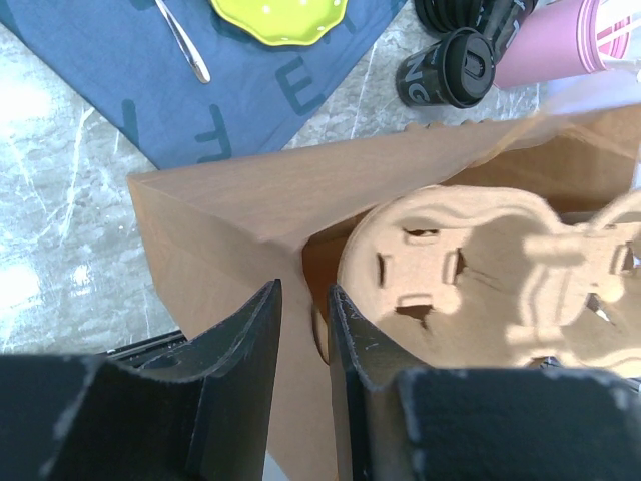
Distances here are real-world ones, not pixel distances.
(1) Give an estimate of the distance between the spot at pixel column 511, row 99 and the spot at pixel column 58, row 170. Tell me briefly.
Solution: Looks like 674 mm.
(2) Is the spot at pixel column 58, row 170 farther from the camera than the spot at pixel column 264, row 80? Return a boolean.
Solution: false
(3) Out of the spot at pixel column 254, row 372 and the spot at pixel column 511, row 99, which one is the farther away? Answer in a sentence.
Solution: It's the spot at pixel column 511, row 99.
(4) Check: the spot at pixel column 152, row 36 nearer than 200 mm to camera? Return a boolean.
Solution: false
